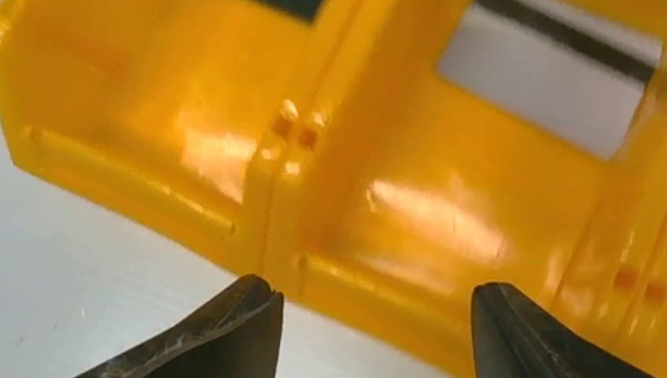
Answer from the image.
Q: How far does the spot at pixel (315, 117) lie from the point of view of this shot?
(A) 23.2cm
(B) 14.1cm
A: (A)
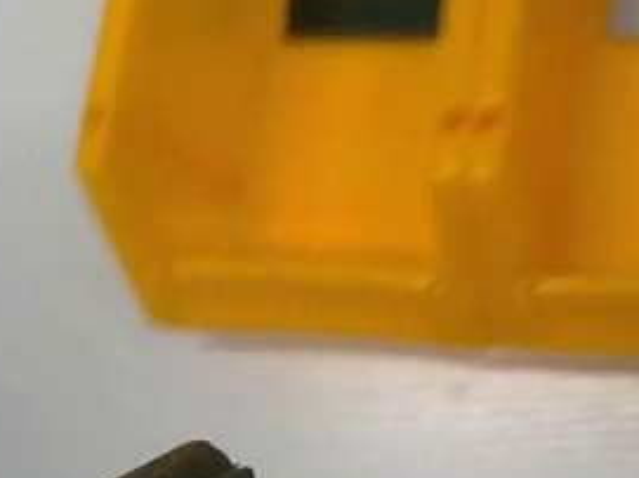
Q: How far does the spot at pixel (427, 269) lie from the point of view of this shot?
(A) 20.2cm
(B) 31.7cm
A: (B)
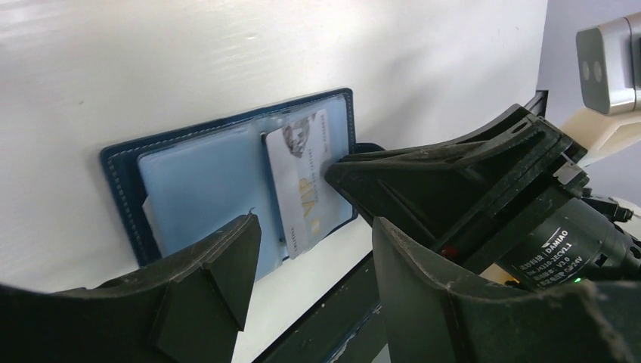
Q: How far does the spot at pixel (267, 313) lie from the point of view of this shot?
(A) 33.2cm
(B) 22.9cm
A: (B)
